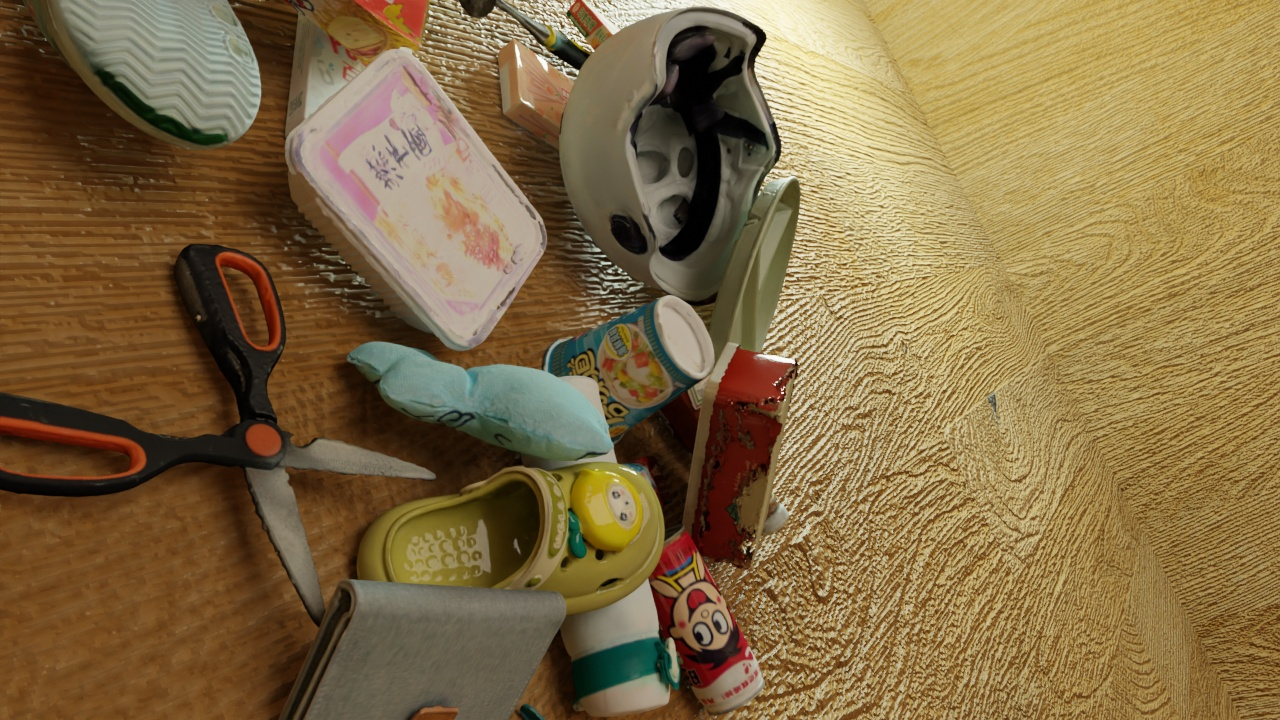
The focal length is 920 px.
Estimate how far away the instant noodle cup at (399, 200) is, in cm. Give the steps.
Opposite edges: (325, 101), (504, 314)
Physical size across the line of sight ~ 18.6 cm
Apparent size = sqrt((504 - 325)**2 + (314 - 101)**2) = 278 px
Depth = focal length * physical size / apparent size = 920 * 18.6 / 278 = 61.6 cm
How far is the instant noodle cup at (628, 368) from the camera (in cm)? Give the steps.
Opposite edges: (556, 375), (673, 296)
Physical size across the line of sight ~ 11.1 cm
Apparent size = sqrt((673 - 556)**2 + (375 - 296)**2) = 141 px
Depth = focal length * physical size / apparent size = 920 * 11.1 / 141 = 72.4 cm
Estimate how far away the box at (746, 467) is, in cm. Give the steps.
Opposite edges: (755, 351), (714, 559)
Physical size across the line of sight ~ 17.0 cm
Apparent size = sqrt((755 - 714)**2 + (559 - 351)**2) = 212 px
Depth = focal length * physical size / apparent size = 920 * 17.0 / 212 = 73.8 cm
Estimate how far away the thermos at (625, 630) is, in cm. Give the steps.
Opposite edges: (563, 376), (636, 714)
Physical size across the line of sight ~ 23.4 cm
Apparent size = sqrt((636 - 563)**2 + (714 - 376)**2) = 346 px
Depth = focal length * physical size / apparent size = 920 * 23.4 / 346 = 62.2 cm
